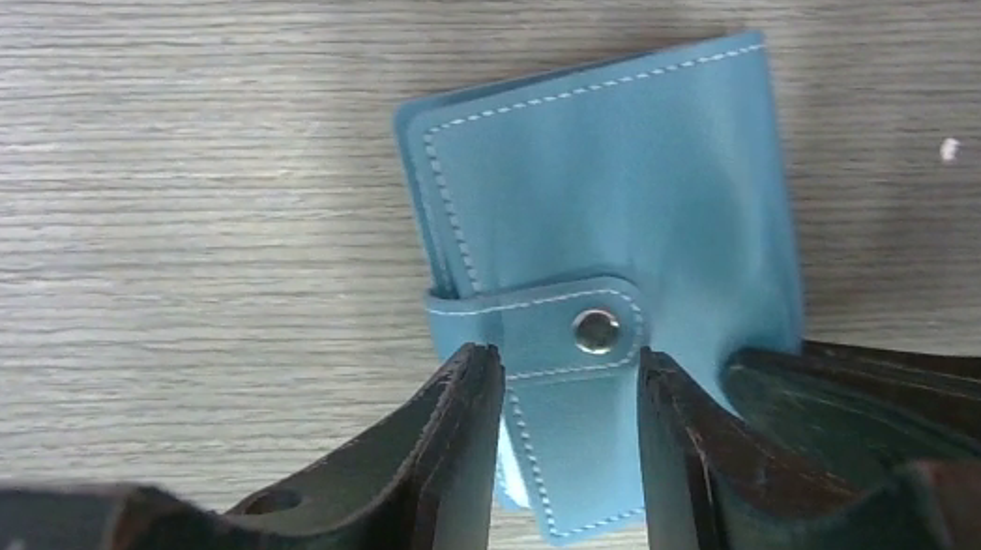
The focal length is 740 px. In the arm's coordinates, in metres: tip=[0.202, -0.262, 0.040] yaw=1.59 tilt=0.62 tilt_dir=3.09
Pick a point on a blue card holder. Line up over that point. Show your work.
Blue card holder: at (603, 202)
Spot straight below the gripper: (564, 360)
Error right in the image ≈ 0.008 m
Error up in the image ≈ 0.034 m
Image right, in the arm's axes = (cos(yaw), sin(yaw)) = (cos(1.59), sin(1.59)) = (-0.019, 1.000)
Image up, in the arm's axes = (-sin(yaw), cos(yaw)) = (-1.000, -0.019)
Move = error right * image right + error up * image up = 0.008 * (-0.019, 1.000) + 0.034 * (-1.000, -0.019) = (-0.034, 0.007) m
New position = tip + move = (0.202, -0.262) + (-0.034, 0.007) = (0.168, -0.255) m
Length of the move = sqrt((-0.034)^2 + 0.007^2) = 0.035 m
Lined up to begin with (within 0.02 m)? 0.035 >= 0.02, so no
